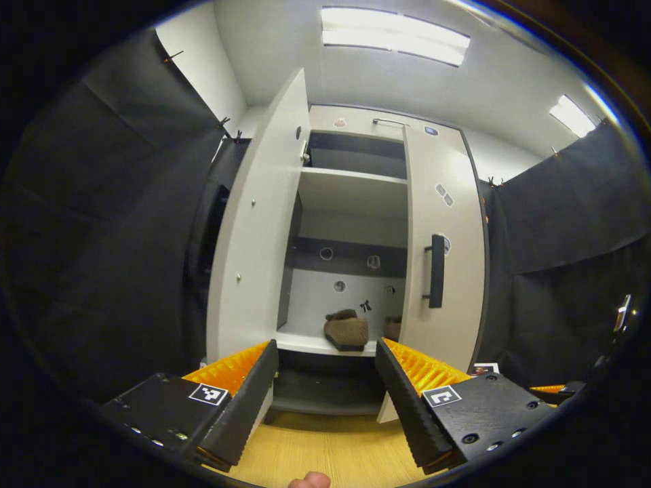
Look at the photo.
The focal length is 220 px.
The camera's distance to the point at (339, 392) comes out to 48.3 cm.
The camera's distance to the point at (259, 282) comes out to 27.2 cm.
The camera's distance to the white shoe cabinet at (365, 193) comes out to 54.1 cm.
